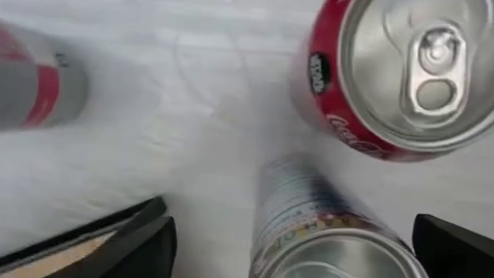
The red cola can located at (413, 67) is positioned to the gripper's right.
